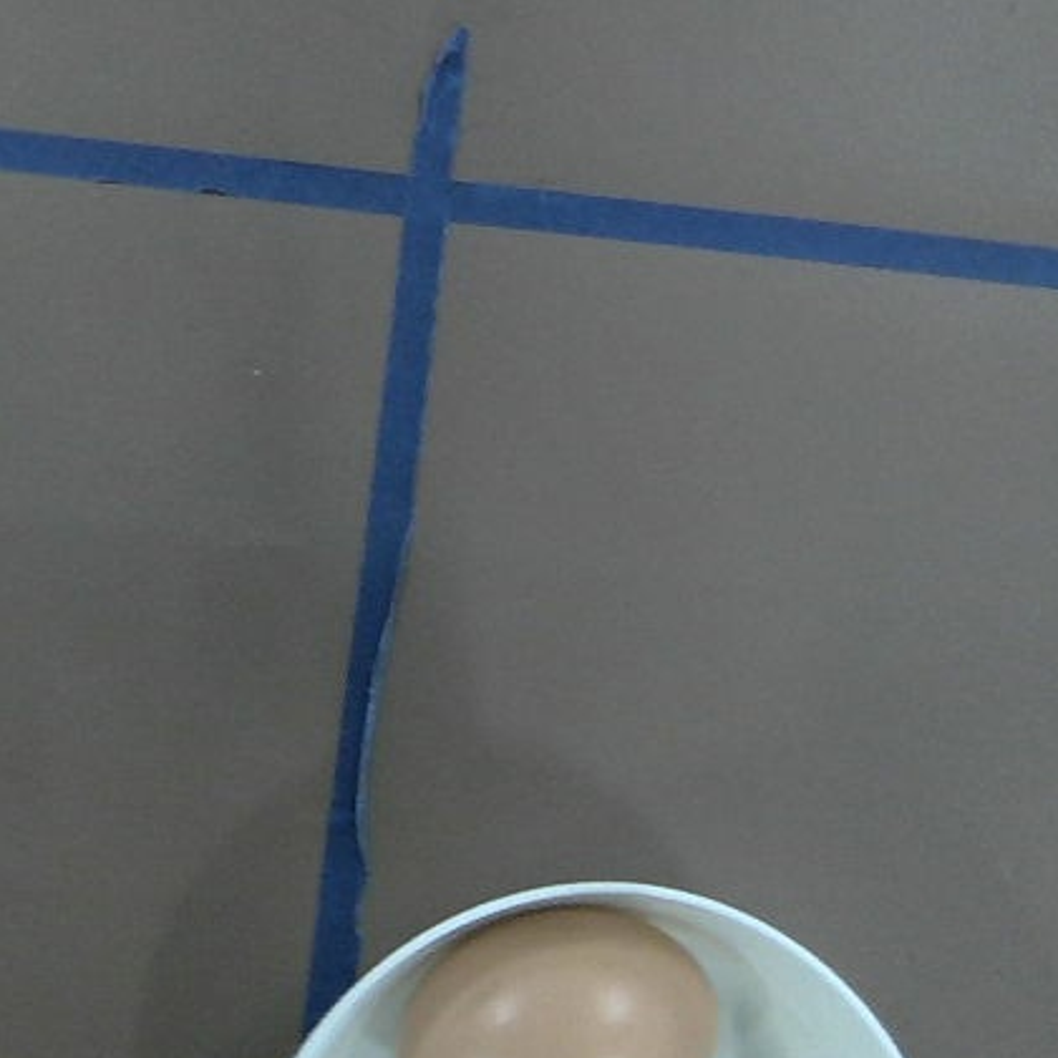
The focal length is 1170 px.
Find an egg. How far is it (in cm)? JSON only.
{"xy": [570, 1013], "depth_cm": 20.7}
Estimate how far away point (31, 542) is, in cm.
25.0
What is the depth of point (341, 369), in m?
0.26
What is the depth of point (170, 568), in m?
0.25
